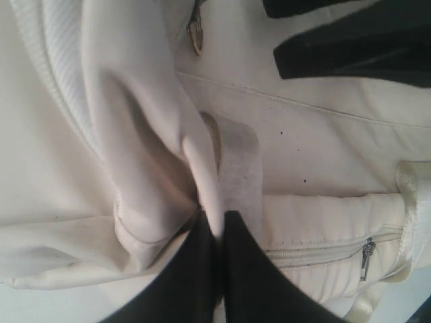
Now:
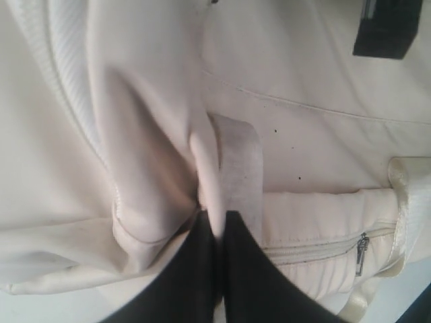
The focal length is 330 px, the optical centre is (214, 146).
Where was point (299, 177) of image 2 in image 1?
[304, 180]
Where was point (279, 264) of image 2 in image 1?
[281, 267]
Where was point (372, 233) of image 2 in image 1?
[378, 238]
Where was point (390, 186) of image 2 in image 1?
[398, 191]
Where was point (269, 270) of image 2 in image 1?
on the gripper
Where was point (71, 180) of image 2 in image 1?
[79, 178]
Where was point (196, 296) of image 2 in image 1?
on the gripper
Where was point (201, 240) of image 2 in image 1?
on the gripper
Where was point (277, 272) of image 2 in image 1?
on the gripper
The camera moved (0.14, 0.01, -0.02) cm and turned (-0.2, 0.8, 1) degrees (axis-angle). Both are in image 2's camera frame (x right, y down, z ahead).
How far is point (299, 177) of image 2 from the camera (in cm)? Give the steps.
Match in image 1: (304, 180)
Lens distortion: small
With the camera's turn undone = (304, 180) rotated by (0.2, -0.8, -1) degrees = (300, 177)
Parallax in x = 300 - 299 = 1 px, too small to triangulate
Estimated depth: about 22.9 cm
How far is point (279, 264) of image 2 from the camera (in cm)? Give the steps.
Match in image 1: (281, 267)
Lens distortion: small
With the camera's turn undone = (281, 267) rotated by (0.2, -0.8, -1) degrees = (278, 264)
Parallax in x = 278 - 279 = -1 px, too small to triangulate
Estimated depth: about 21.5 cm
